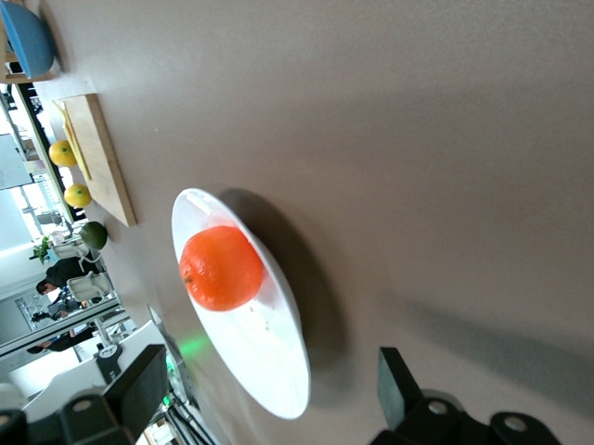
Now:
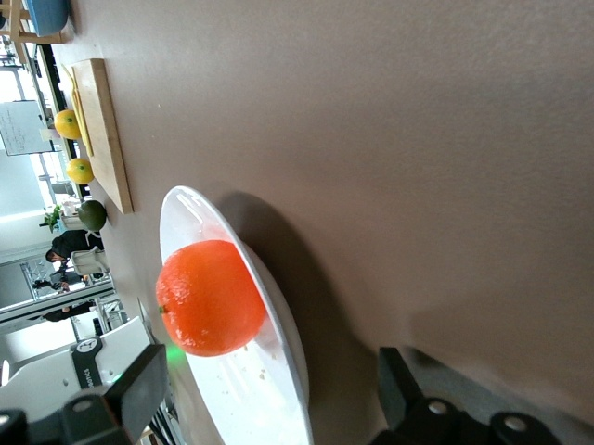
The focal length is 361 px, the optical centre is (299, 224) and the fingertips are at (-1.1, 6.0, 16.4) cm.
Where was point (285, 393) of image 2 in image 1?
[285, 335]
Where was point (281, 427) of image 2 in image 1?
[286, 360]
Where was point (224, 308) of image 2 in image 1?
[233, 271]
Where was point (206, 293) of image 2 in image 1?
[219, 263]
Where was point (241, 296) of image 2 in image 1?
[245, 262]
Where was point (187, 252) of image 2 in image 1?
[201, 236]
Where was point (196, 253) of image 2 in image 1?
[208, 236]
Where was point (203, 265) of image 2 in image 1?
[215, 243]
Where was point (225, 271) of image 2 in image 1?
[232, 246]
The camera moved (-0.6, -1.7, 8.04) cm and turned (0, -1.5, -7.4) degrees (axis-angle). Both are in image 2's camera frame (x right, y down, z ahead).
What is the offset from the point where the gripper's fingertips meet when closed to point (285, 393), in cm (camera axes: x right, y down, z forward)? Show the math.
In image 1: (285, 335)
Lens distortion: small
Corrected for the turn = (285, 335) rotated by (0, 1.5, 7.4) degrees = (280, 333)
Parallax in y = 333 - 393 = -60 px
Pixels from centre = 333 - 224 = 109 px
Depth = (focal length · move down - pixels from centre · move ahead) / parallax = (361 · (-1.7) - 109 · 8.04) / (-60) = (-613.7 - 876.36) / (-60) = -1490.06 / (-60) = 24.8 cm
Right of the camera ≈ -1.0 cm
Down from the camera ≈ 11.8 cm
Offset = (right, down, depth) - fingertips = (-1.0, 11.8, 24.8) - (-1.1, 6.0, 16.4) = (0.1, 5.8, 8.4) cm
Is that point where the fingertips would close? no
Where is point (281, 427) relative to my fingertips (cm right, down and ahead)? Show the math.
In image 1: (286, 360)
Lens distortion: small
Corrected for the turn = (286, 360) rotated by (0, 1.5, 7.4) degrees = (278, 358)
Parallax in y = 358 - 427 = -69 px
Pixels from centre = 358 - 224 = 134 px
Depth = (focal length · move down - pixels from centre · move ahead) / parallax = (361 · (-1.7) - 134 · 8.04) / (-69) = (-613.7 - 1077.36) / (-69) = -1691.06 / (-69) = 24.5 cm
Right of the camera ≈ -1.2 cm
Down from the camera ≈ 14.0 cm
Offset = (right, down, depth) - fingertips = (-1.2, 14.0, 24.5) - (-1.1, 6.0, 16.4) = (-0.1, 8.0, 8.1) cm
Is that point where the fingertips would close? no
